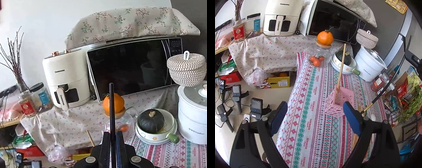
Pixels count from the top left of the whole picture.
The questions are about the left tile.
> Camera-to-spot at (x=51, y=111) range? (in inches)
As far as I can tell, the spot at (x=51, y=111) is 25.7 in from the camera.
> Kindly provide the distance between the spot at (x=119, y=6) and the spot at (x=51, y=111). (in inches)
The 3D distance between the spot at (x=119, y=6) and the spot at (x=51, y=111) comes to 30.4 in.
> Estimate the distance that separates the spot at (x=100, y=86) and the spot at (x=182, y=166). (in inches)
From the spot at (x=100, y=86) to the spot at (x=182, y=166) it is 18.2 in.
> closer to camera: the spot at (x=119, y=6) or the spot at (x=141, y=125)?
The spot at (x=119, y=6) and the spot at (x=141, y=125) differ in depth, and the closer of them is the spot at (x=141, y=125).
> In this photo, does the spot at (x=182, y=166) lie less than 20 in from the point the shot was taken from?
yep
